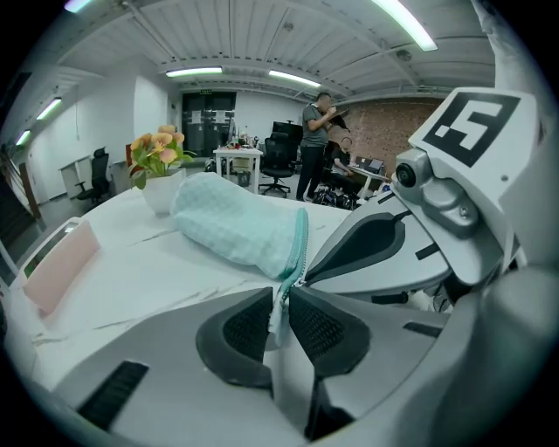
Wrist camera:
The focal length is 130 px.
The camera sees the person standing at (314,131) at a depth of 149.9 centimeters.
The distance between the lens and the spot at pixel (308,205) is 28.9 centimeters.
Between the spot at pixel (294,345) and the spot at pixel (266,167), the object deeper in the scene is the spot at pixel (266,167).
